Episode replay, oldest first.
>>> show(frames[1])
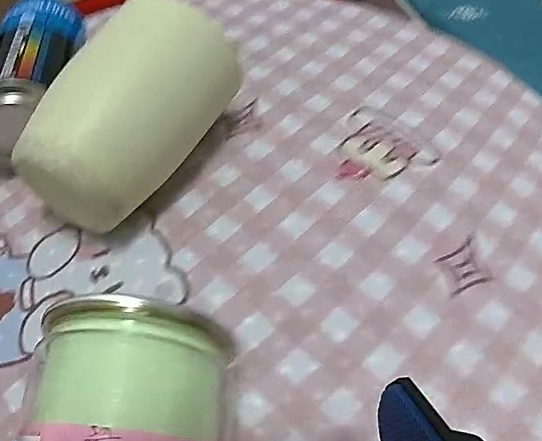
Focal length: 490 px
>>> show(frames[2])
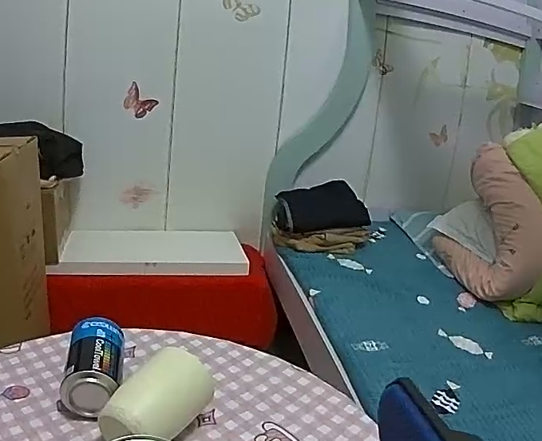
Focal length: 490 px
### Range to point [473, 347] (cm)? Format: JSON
{"result_cm": 122}

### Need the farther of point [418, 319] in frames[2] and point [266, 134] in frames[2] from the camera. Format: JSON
{"result": "point [266, 134] in frames[2]"}

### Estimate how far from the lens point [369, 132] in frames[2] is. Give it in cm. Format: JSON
{"result_cm": 189}

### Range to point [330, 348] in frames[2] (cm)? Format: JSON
{"result_cm": 120}

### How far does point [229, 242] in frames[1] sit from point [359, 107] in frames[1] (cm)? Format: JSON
{"result_cm": 11}

